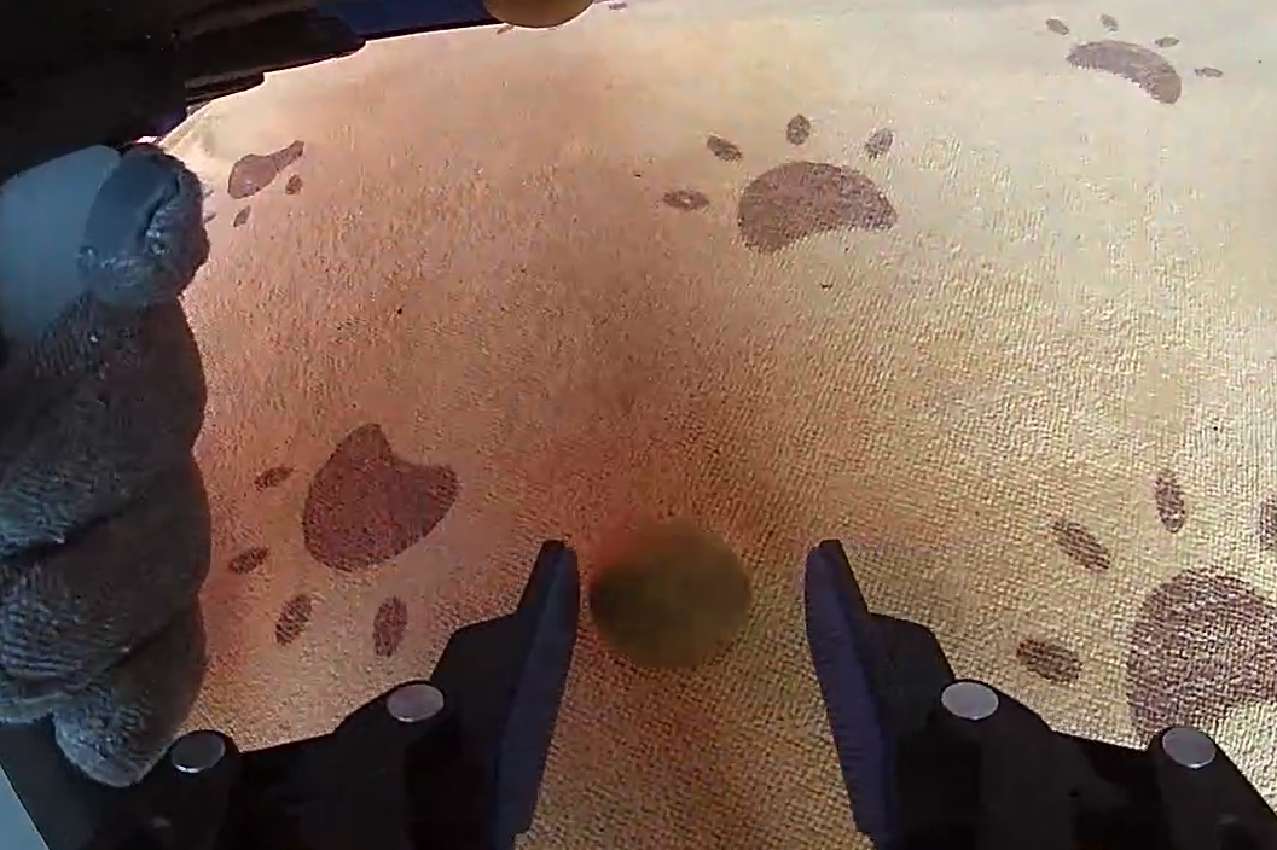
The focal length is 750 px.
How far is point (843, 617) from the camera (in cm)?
9.7
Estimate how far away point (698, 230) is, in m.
0.208
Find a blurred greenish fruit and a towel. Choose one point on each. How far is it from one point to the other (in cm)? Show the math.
Blurred greenish fruit: pixel (671, 598), depth ~ 14.2 cm
Towel: pixel (936, 372), depth ~ 16.6 cm
Offset across the image ~ 7.5 cm
Depth offset = 16.6 - 14.2 = 2.4 cm
Straight-line distance = sqrt(offset across the image**2 + depth offset**2) = sqrt(7.5**2 + 2.4**2) = 7.9 cm
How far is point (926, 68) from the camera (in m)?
0.239
